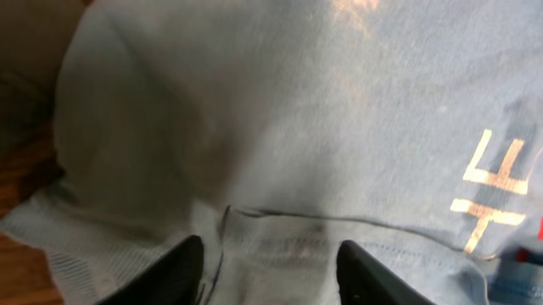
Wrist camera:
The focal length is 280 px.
What depth would a depth sensor at the camera report for pixel (30,80)?
Answer:
8.3 centimetres.
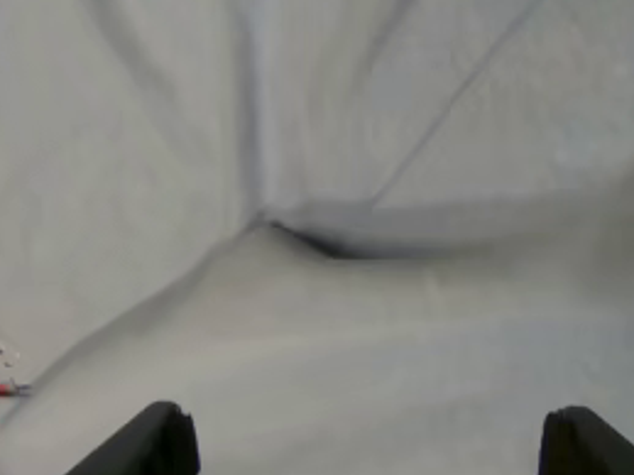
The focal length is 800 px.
What depth would a depth sensor at the camera report for pixel (138,67)?
Answer:
27.1 centimetres.
